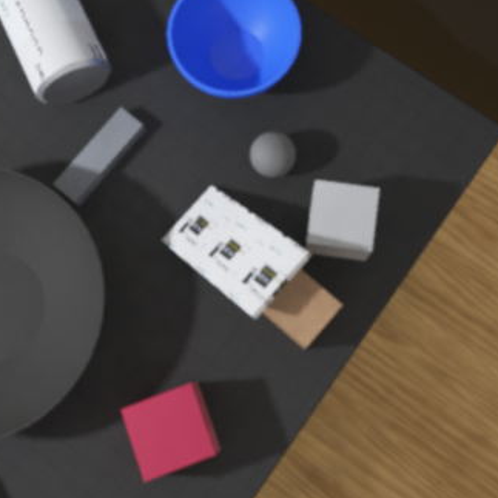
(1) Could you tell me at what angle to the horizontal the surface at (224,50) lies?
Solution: 0°
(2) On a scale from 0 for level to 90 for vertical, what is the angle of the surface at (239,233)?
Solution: 37°
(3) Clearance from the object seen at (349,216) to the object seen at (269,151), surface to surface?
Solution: 1.2 inches
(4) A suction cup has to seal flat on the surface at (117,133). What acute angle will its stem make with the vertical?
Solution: 0°
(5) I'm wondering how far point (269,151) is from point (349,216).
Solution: 3.8 inches
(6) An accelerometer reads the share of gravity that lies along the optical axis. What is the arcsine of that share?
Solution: 81°
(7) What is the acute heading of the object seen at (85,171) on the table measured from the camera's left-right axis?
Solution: 51°
